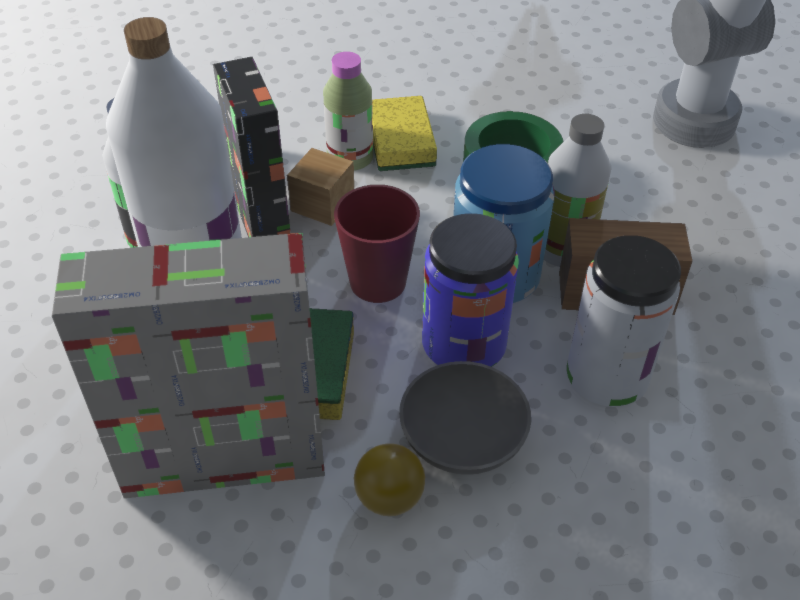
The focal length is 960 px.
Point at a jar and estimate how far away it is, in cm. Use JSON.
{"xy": [469, 289], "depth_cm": 78.4}
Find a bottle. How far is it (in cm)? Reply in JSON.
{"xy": [348, 111], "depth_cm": 99.9}
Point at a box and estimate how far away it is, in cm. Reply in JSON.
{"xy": [195, 361], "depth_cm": 66.7}
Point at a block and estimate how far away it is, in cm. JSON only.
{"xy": [319, 185], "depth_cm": 96.6}
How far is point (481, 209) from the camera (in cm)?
84.5
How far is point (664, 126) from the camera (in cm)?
109.2
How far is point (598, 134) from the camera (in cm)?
85.9
